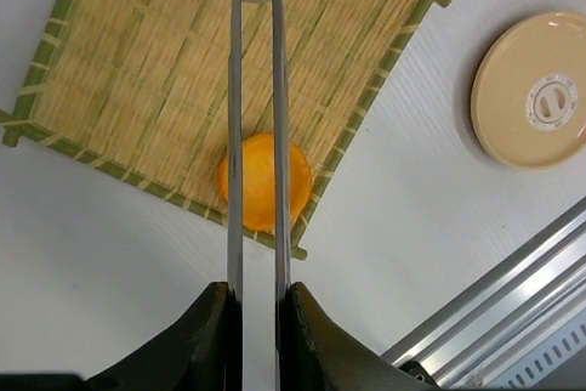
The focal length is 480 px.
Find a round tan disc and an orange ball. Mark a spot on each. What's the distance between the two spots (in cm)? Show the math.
Round tan disc: pixel (542, 92), depth: about 35.9 cm
Orange ball: pixel (256, 147), depth: about 31.1 cm
Gap in the image plane: about 22.5 cm
Depth gap = 35.9 - 31.1 = 4.8 cm
Distance = sqrt(gap in the image plane^2 + depth gap^2) = sqrt(22.5^2 + 4.8^2) = 23.0 cm
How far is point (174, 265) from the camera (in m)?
0.359
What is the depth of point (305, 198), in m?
0.325
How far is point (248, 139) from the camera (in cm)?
31.1
